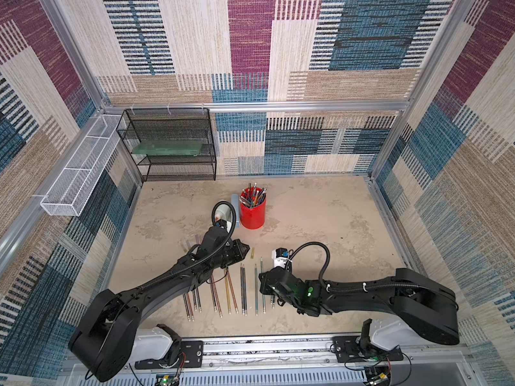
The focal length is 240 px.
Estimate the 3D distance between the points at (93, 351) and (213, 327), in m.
0.442
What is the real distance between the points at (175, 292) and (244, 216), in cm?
48.4
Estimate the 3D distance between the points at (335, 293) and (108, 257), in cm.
87.6
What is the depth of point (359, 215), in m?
1.077
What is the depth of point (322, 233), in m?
1.019
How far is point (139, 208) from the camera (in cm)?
112.1
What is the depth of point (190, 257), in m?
0.656
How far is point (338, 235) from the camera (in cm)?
101.7
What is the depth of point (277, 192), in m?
1.161
